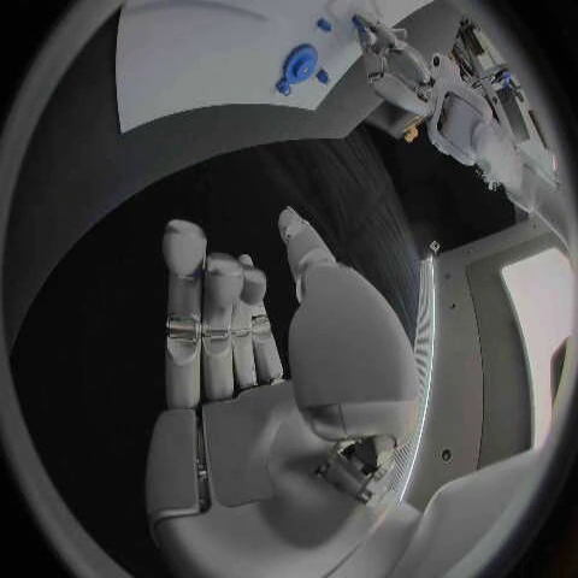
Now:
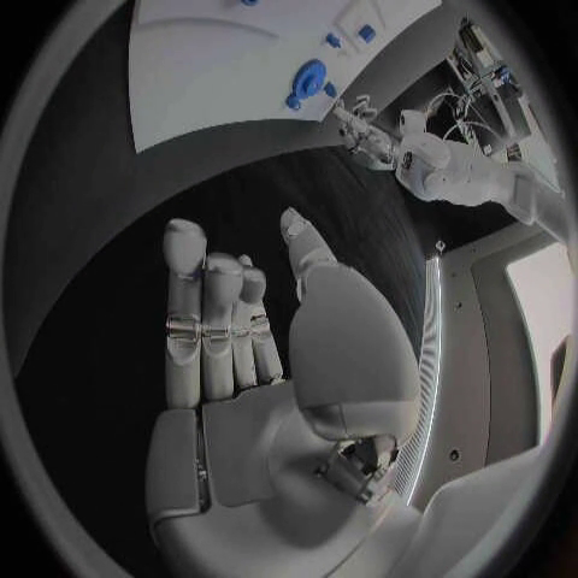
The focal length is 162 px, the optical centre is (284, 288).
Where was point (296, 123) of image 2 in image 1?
[288, 110]
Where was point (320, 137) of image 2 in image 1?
[314, 128]
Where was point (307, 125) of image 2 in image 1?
[299, 113]
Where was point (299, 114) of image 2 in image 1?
[290, 101]
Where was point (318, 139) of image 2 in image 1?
[312, 129]
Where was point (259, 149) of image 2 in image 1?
[250, 136]
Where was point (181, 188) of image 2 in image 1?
[169, 171]
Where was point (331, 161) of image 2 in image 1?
[327, 157]
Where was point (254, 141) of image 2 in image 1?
[244, 126]
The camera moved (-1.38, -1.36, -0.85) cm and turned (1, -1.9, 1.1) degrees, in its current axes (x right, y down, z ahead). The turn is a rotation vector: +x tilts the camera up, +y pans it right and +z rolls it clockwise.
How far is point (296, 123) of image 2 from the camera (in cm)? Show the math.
Match in image 1: (288, 110)
Lens distortion: small
Corrected for the turn = (288, 110) rotated by (-1, 1.9, -1.1) degrees = (290, 116)
Parallax in y = 116 - 123 = -7 px, too small to triangulate
Depth by eye ~ 28.1 cm
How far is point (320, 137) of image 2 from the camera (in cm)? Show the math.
Match in image 1: (314, 128)
Lens distortion: too large to triangulate
Depth by eye ~ 41.5 cm
